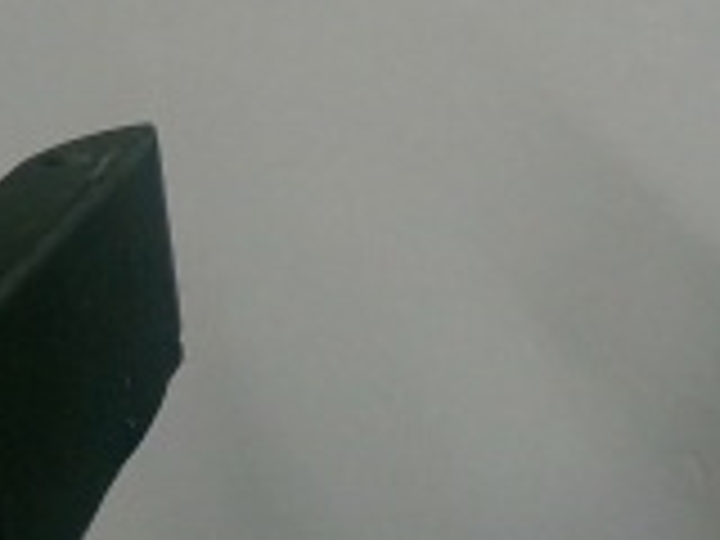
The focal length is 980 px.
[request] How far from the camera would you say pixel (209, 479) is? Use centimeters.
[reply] approximately 16.2 centimetres
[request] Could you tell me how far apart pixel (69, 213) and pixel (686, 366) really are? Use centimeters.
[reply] approximately 9.0 centimetres
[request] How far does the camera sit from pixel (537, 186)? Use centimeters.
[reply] approximately 15.8 centimetres
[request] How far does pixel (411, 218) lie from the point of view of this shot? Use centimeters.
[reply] approximately 16.5 centimetres
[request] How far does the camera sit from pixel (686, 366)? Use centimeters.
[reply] approximately 13.7 centimetres
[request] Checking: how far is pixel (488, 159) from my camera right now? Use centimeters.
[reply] approximately 16.3 centimetres
